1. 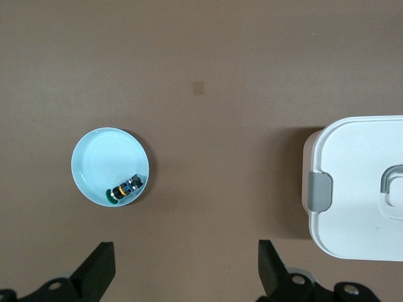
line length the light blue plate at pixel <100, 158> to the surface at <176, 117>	8.0 inches.
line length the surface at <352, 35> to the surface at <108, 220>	26.7 inches.
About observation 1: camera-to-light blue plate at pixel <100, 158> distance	22.5 inches.
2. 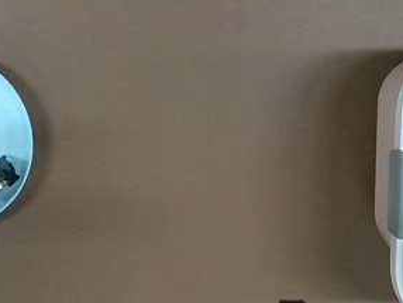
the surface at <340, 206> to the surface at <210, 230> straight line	5.2 inches.
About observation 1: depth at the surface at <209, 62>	20.6 inches.
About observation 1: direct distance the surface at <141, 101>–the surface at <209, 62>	6.8 inches.
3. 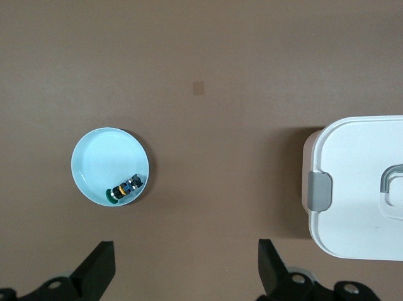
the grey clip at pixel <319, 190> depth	15.2 inches.
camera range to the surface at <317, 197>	15.3 inches.
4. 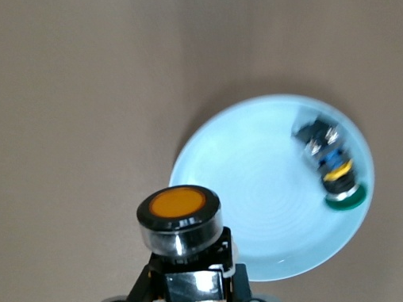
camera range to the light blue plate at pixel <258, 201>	11.3 inches.
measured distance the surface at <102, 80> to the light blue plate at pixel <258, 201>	6.8 inches.
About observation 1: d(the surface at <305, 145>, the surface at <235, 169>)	6.1 inches.
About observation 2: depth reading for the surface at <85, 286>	23.1 inches.
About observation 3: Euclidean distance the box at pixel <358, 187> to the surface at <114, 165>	19.4 inches.
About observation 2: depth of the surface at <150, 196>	22.3 inches.
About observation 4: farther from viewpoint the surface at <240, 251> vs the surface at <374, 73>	The surface at <240, 251>.
